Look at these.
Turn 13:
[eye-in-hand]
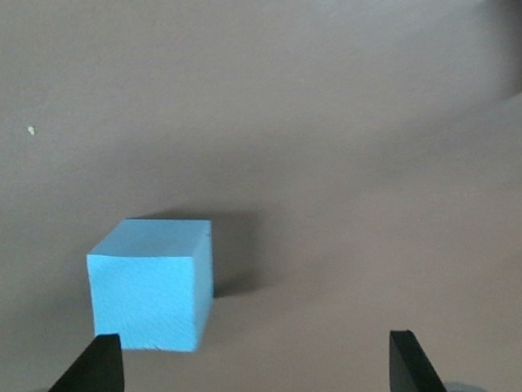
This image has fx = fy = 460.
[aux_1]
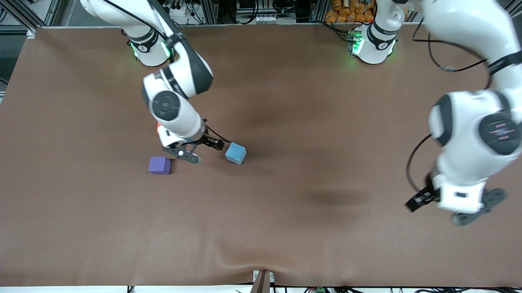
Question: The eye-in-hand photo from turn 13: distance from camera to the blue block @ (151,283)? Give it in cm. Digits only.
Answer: 23.0

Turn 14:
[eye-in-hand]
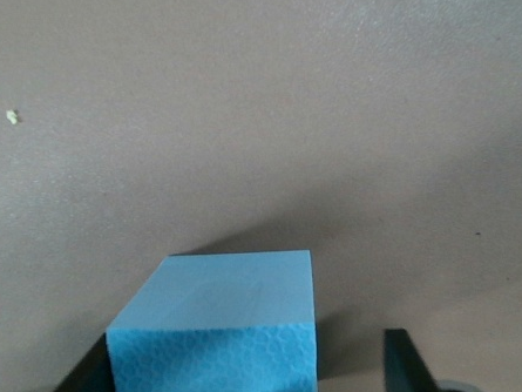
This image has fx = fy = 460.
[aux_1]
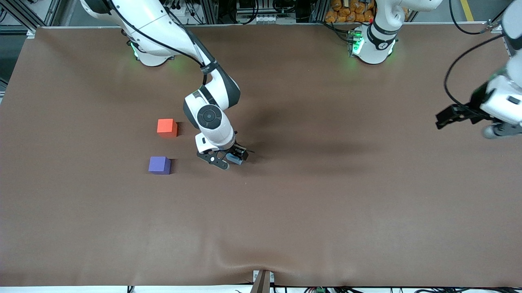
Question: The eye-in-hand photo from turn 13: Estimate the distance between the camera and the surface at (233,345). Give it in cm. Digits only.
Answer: 33.1

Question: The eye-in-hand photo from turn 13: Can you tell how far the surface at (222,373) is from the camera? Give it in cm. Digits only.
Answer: 33.8

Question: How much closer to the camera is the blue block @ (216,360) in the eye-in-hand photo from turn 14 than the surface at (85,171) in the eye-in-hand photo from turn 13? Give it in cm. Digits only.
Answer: 17.5

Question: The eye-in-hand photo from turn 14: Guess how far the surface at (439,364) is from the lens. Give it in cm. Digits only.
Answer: 18.9

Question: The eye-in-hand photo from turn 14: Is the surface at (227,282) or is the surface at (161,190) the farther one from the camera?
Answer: surface at (161,190)

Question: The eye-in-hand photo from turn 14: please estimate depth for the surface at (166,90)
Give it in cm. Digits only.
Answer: 17.4

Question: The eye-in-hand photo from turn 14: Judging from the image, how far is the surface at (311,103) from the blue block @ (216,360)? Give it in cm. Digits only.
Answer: 9.7

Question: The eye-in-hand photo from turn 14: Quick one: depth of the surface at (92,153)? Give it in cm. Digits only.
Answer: 18.2

